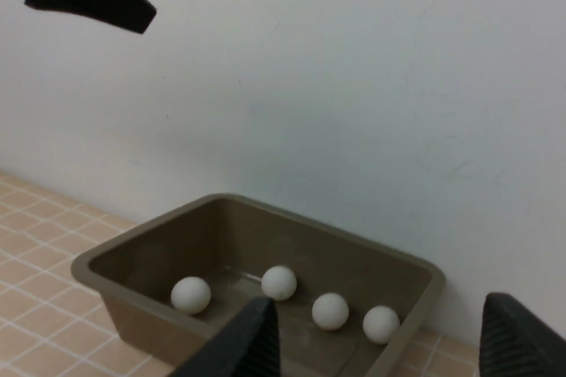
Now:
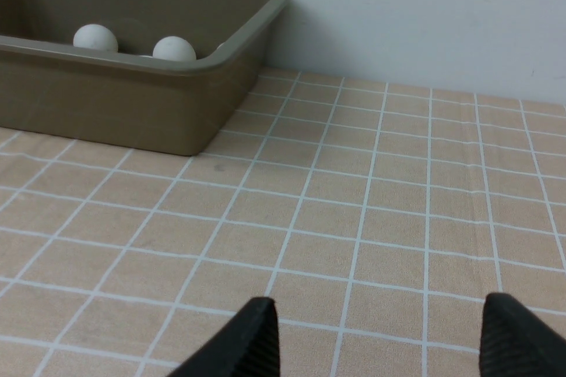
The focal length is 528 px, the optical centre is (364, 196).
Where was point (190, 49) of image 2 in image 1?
[345, 306]
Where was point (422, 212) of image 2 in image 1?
out of view
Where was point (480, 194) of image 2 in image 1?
out of view
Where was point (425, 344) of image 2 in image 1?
out of view
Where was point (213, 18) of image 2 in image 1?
[372, 280]
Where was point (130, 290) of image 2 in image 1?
out of view
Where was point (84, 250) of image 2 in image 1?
out of view
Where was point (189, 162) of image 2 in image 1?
out of view
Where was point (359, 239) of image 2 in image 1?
out of view
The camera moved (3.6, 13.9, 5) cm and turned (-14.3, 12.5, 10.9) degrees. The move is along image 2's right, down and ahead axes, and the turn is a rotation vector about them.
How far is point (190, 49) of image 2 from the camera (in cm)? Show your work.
Same point in image 1: (345, 306)
Lens distortion: small
Corrected for the turn = (345, 306) rotated by (14.3, -12.5, -10.9) degrees = (238, 187)
Disparity in y = 187 − 49 = 138 px
Pixels from centre = 187 − 196 = -9 px
Depth = (focal length × move down − pixels from centre × move ahead) ÷ disparity = (528 × 13.9 − (-9) × 5) ÷ 138 = (7339.2 − (-45)) ÷ 138 = 7384.2 ÷ 138 = 53.5 cm
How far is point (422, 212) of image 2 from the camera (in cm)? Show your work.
Same point in image 1: out of view, so can't triangulate
Estimated depth ≈ 40.5 cm
